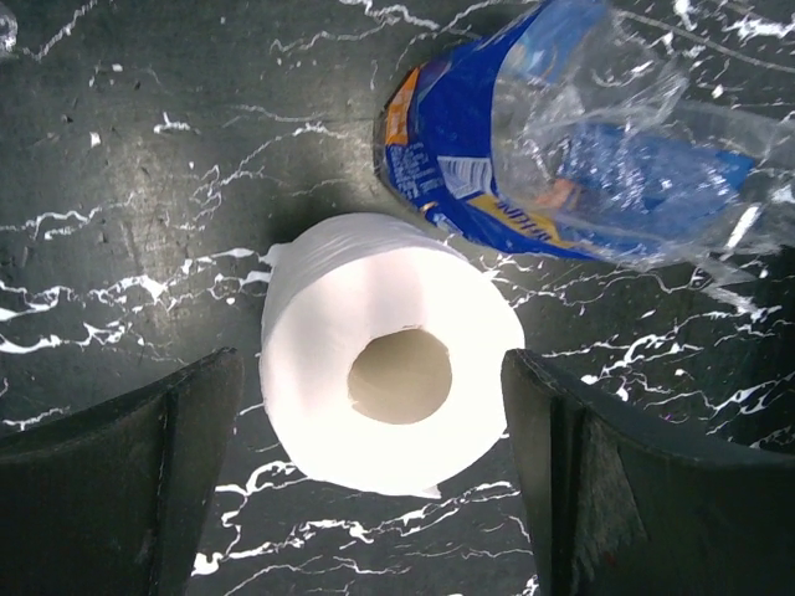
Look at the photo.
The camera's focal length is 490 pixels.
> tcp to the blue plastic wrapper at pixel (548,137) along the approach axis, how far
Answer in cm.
5.7cm ahead.
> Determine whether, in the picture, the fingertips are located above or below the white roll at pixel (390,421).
The fingertips appear above the white roll at pixel (390,421) in the picture.
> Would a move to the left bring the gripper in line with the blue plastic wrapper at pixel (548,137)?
no
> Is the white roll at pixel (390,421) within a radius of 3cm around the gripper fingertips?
no
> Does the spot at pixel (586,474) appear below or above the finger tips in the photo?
In the photo, the spot at pixel (586,474) is below the finger tips.
